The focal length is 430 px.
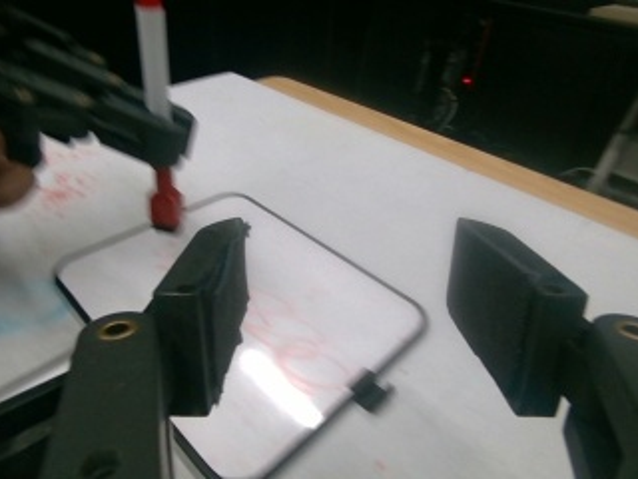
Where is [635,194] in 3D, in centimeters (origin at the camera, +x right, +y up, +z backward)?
(108.5, 15.4, -148.9)

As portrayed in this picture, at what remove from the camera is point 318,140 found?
473mm

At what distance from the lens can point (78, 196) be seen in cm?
35.1

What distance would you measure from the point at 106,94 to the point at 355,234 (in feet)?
0.64

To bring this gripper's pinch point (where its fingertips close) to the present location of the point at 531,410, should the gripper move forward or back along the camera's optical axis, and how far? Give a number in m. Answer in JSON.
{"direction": "back", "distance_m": 0.032}

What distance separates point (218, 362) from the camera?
0.08 m

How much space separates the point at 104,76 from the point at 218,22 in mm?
1357

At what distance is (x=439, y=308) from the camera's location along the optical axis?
11.18 inches

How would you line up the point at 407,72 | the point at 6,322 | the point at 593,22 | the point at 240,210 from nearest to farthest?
the point at 6,322, the point at 240,210, the point at 593,22, the point at 407,72

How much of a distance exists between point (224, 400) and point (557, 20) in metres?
1.55

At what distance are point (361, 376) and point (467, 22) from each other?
1.85 meters

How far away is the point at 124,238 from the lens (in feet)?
1.01

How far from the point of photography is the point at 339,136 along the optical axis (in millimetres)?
488

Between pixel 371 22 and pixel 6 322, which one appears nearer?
pixel 6 322

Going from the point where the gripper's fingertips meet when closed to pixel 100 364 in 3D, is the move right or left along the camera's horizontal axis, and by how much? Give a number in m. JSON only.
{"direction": "left", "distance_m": 0.038}

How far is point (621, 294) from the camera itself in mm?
311

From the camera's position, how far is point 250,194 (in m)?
0.38

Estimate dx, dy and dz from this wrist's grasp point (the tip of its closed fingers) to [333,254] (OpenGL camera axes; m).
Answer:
(0.003, -0.004, -0.202)

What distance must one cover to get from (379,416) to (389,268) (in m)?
0.12

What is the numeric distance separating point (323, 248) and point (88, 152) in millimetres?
259

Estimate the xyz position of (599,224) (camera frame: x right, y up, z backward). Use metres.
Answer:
(0.249, 0.013, -0.385)

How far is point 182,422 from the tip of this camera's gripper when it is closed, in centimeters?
14.1

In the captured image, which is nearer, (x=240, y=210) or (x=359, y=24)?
(x=240, y=210)

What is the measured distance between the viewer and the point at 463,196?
40.5cm

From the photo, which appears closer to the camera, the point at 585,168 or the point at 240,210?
the point at 240,210

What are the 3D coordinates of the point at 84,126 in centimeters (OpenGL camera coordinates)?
(-10.8, 5.2, -19.8)

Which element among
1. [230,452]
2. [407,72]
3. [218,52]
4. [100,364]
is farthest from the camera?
[407,72]
